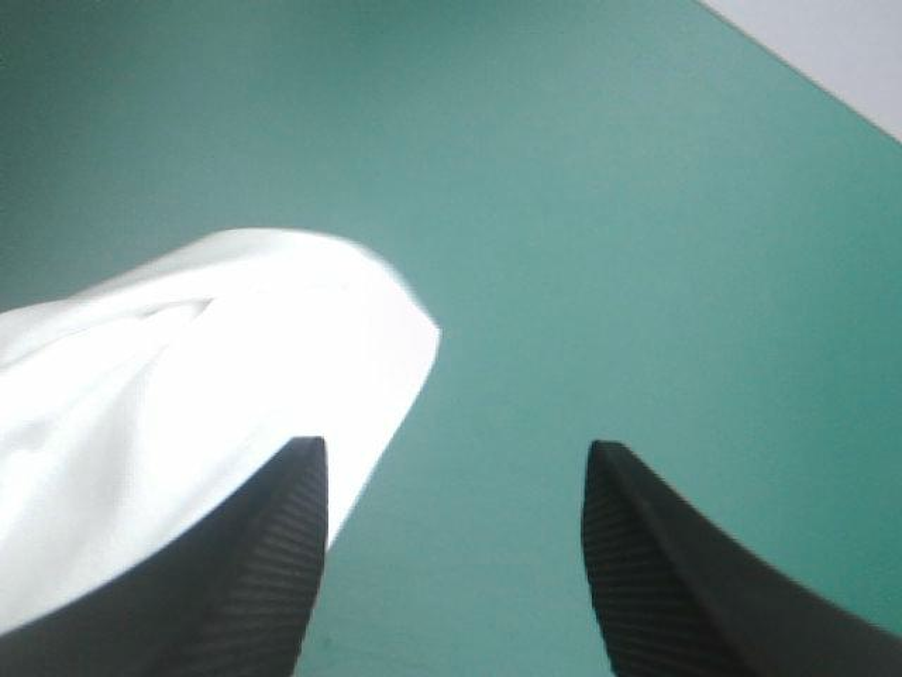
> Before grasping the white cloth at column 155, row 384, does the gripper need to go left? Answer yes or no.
Yes
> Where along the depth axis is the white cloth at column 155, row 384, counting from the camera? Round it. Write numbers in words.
Nine inches
